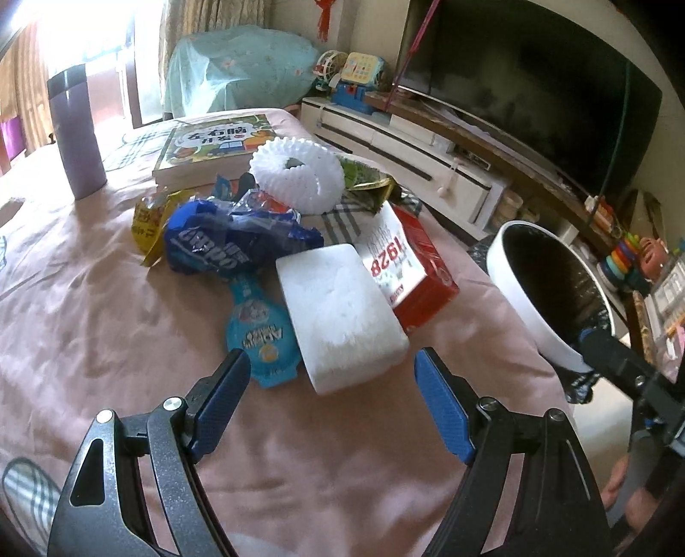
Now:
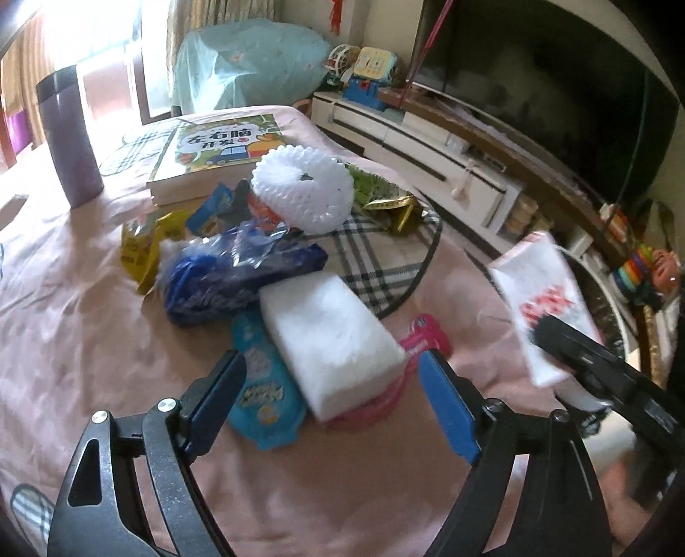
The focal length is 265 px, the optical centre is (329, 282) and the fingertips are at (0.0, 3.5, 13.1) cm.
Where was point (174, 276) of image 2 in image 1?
[184, 236]
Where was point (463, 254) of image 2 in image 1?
[448, 236]
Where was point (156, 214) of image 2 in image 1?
[165, 192]
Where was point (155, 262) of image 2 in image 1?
[163, 233]
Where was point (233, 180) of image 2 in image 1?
[232, 172]
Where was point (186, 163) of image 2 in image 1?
[188, 155]
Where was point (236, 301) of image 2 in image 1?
[238, 260]
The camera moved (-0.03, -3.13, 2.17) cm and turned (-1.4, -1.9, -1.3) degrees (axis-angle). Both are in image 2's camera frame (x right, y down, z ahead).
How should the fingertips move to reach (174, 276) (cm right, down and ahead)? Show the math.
In image 1: (184, 236)
Lens distortion: too large to triangulate
Depth by eye ~ 12.2 cm
Right of the camera ~ -8.1 cm
Down from the camera ~ -0.3 cm
Offset = (right, down, depth) - fingertips = (-8.1, -0.3, 12.2) - (0.0, 3.5, 13.1) = (-8.1, -3.8, -0.9) cm
If I closed now, would that point be between the fingertips? no
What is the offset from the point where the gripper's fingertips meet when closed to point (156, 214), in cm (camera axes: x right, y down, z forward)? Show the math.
In image 1: (165, 192)
Lens distortion: too large to triangulate
Depth by eye ~ 15.8 cm
Right of the camera ~ -12.6 cm
Down from the camera ~ -4.9 cm
Offset = (right, down, depth) - fingertips = (-12.6, -4.9, 15.8) - (0.0, 3.5, 13.1) = (-12.6, -8.4, 2.7) cm
If I closed now, would that point be between the fingertips? no
